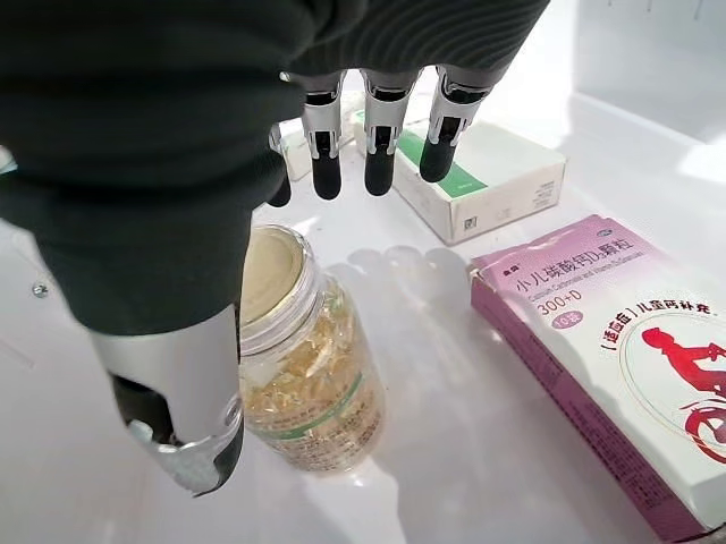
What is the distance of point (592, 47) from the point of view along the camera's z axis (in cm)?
31.5

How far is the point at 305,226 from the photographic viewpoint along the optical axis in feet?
0.819

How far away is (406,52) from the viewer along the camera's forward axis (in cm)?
8.3

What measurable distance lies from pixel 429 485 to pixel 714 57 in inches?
12.36

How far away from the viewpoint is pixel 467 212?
20.9 cm

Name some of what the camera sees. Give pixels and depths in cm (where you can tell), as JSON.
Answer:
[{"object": "purple medicine box", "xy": [613, 353], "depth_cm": 13.1}, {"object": "green-and-white box", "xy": [482, 183]}]

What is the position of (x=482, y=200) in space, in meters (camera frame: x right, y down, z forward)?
(0.075, -0.046, 0.209)

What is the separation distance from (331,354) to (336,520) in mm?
69

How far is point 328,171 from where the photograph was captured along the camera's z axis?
14.6 centimetres

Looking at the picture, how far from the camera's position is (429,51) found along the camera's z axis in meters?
0.083

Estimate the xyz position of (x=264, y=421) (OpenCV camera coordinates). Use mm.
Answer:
(-28, 44, 109)

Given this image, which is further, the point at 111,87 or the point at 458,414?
the point at 458,414

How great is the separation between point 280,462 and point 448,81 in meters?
0.156

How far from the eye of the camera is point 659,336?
0.432 ft

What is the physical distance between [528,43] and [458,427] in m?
0.441

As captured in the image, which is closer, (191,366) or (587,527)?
(191,366)

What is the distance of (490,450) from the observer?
136 mm

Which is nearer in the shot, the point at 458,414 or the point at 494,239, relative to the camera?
the point at 458,414
